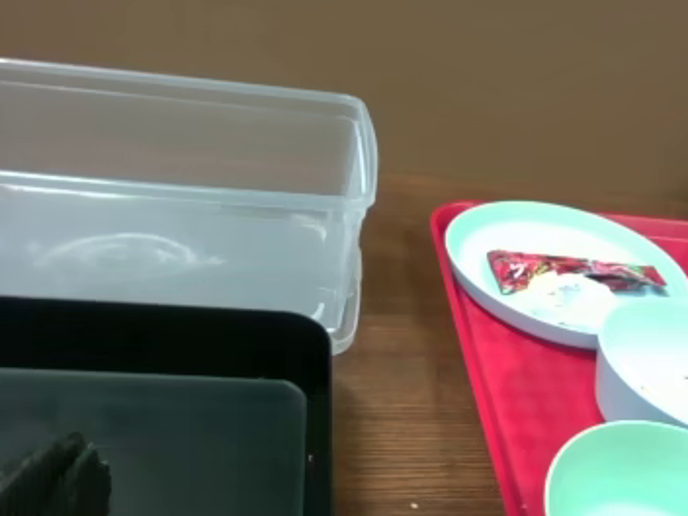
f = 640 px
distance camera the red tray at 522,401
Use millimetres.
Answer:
Around 363 mm.
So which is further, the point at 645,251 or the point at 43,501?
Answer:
The point at 645,251.
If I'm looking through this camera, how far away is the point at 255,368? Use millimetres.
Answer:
Around 360 mm.
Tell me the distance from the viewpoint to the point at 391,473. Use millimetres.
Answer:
Around 317 mm.
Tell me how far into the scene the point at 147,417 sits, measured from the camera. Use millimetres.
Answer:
Around 334 mm.
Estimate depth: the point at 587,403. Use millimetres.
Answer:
Around 365 mm.
